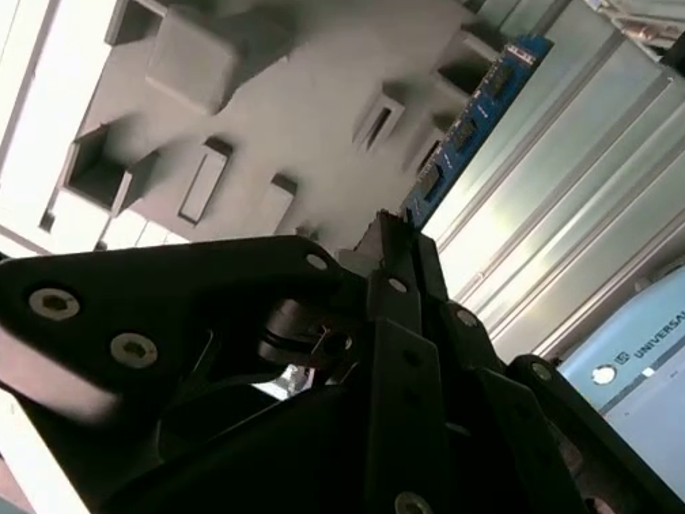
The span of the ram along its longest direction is 6 centimeters.
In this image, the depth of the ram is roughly 16 centimeters.
